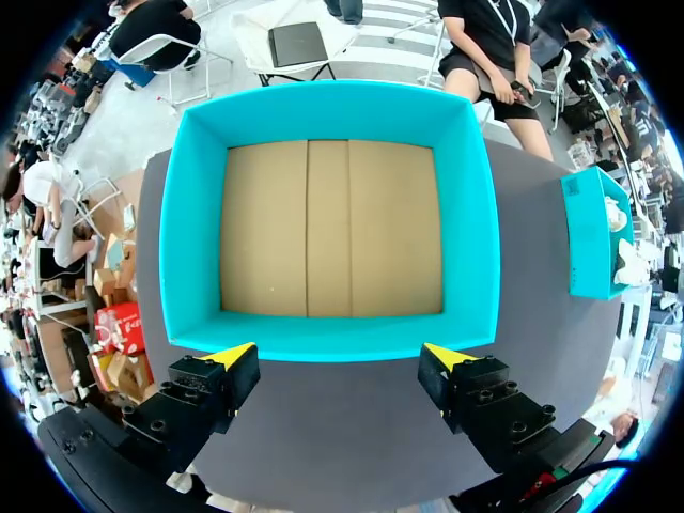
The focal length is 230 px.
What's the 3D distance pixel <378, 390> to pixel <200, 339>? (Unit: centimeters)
28.9 centimeters

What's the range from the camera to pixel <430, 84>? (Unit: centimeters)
102.5 centimeters

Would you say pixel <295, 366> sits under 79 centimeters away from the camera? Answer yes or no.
yes

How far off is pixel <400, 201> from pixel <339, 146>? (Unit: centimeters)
13.1 centimeters

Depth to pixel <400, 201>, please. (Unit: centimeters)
33.2 centimeters

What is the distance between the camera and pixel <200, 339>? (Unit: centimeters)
21.0 centimeters

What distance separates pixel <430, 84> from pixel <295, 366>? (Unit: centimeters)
159.7 centimeters

